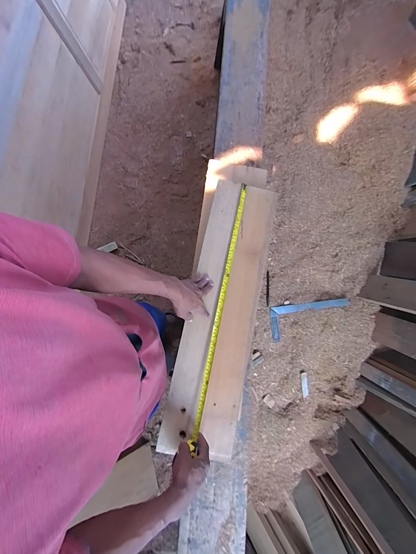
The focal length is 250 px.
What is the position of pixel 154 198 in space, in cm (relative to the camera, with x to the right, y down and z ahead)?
(-33.2, -48.8, 151.9)

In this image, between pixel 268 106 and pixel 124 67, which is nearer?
pixel 268 106

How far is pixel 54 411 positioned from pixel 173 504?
14.32 inches

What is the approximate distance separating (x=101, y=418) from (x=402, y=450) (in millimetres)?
1002

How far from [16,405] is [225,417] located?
57.0 cm

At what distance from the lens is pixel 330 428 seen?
0.989 meters

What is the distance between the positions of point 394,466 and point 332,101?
1386 mm

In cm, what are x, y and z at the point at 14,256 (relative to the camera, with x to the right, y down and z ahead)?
(-19.8, -2.1, 25.1)

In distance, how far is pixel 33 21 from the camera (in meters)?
1.051

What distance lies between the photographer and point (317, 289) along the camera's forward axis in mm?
971

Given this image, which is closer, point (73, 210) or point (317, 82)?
point (317, 82)

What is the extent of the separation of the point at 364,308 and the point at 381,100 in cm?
85.4

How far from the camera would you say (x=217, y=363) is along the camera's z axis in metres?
0.692

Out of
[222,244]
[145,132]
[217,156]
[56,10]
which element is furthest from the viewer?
[145,132]

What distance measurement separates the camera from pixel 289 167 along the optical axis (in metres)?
1.039

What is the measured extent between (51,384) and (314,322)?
0.893 meters

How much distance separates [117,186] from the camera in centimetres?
147.9

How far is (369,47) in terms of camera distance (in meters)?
1.027

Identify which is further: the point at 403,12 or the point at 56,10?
the point at 56,10

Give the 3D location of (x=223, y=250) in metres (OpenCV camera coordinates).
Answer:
(0.048, -0.080, 0.745)

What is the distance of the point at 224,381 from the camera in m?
0.686

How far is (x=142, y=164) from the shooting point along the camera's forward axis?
1.553 metres

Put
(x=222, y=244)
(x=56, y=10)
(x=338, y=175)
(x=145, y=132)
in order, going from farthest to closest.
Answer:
(x=145, y=132) → (x=56, y=10) → (x=338, y=175) → (x=222, y=244)
